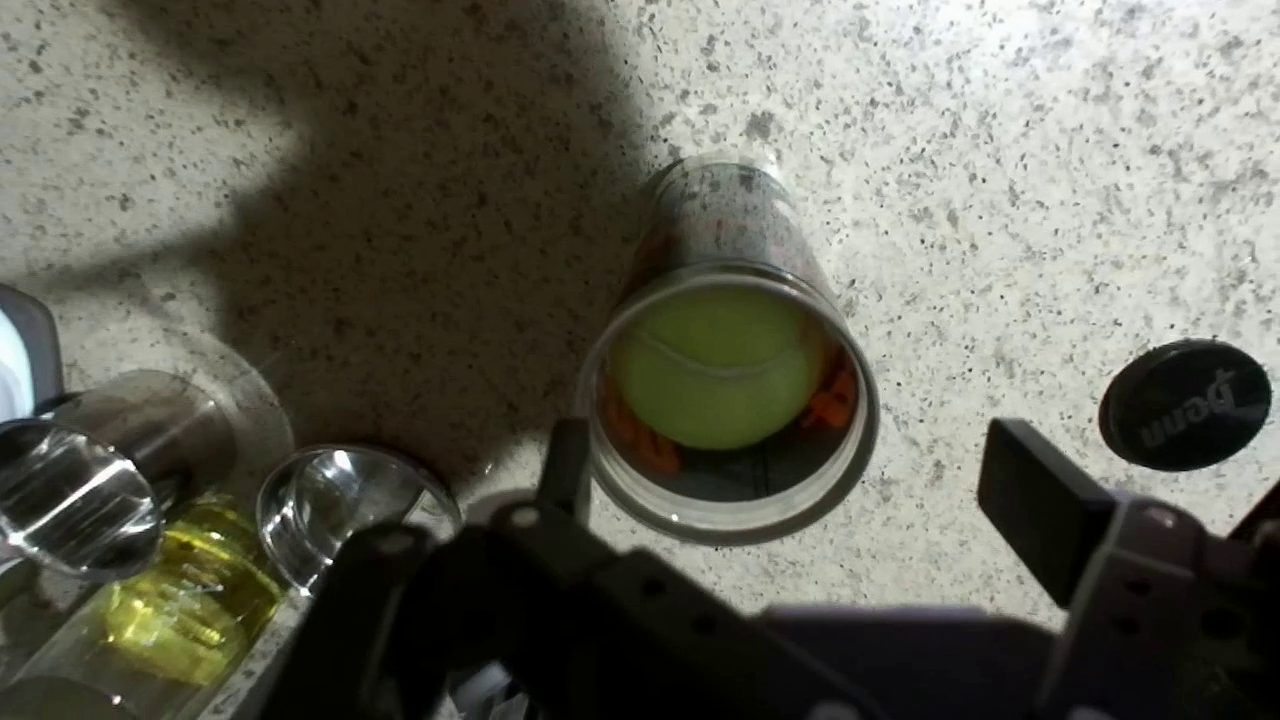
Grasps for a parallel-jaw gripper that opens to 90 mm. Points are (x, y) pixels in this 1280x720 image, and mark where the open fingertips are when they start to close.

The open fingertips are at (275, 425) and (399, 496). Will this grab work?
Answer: Yes

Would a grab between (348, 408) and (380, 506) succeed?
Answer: Yes

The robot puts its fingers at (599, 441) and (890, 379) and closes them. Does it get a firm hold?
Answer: Yes

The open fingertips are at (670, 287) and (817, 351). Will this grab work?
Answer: No

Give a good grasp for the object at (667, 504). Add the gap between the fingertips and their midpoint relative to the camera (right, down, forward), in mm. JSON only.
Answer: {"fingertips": [[580, 353], [874, 350]], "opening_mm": 90, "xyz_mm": [24, -3, 226]}

